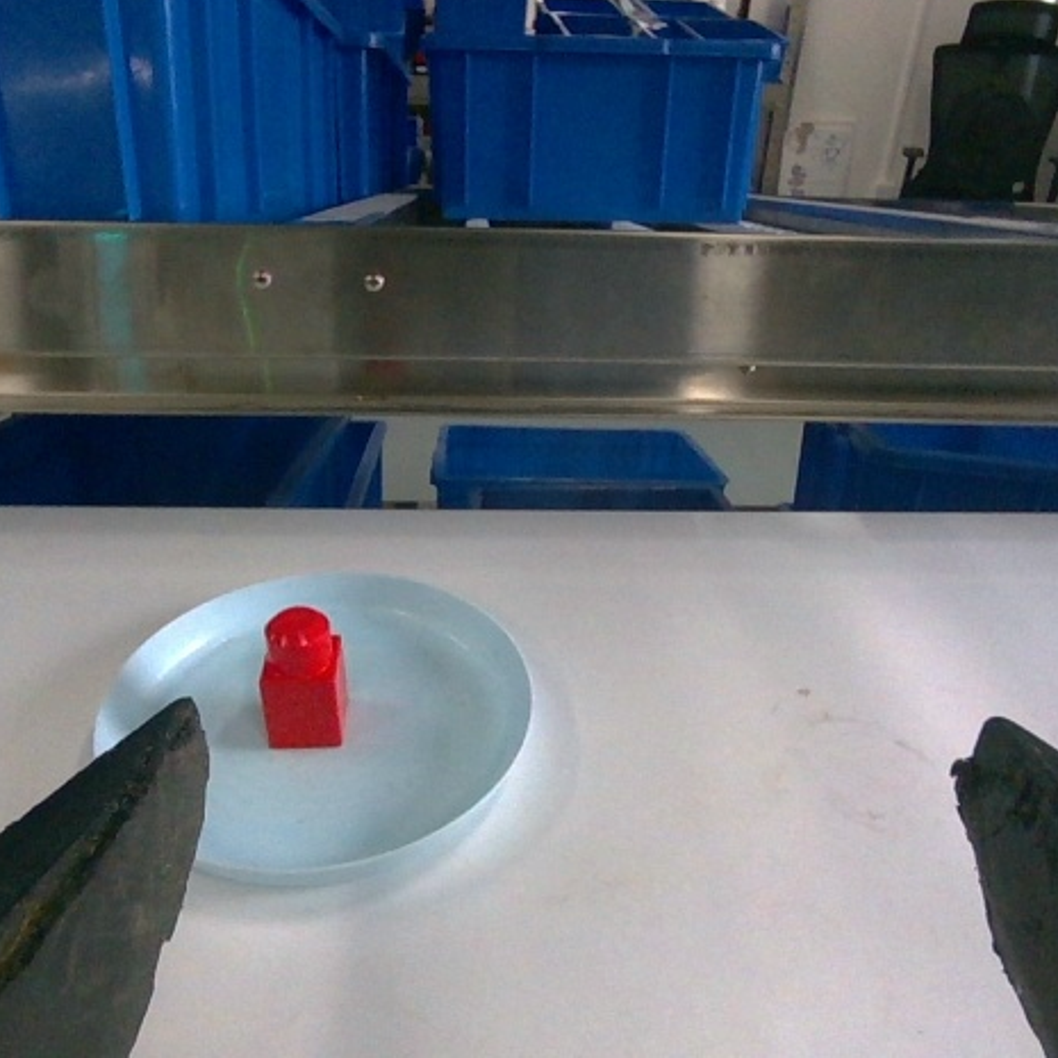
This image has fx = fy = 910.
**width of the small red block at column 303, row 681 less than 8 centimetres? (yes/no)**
yes

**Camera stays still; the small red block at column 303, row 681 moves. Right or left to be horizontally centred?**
right

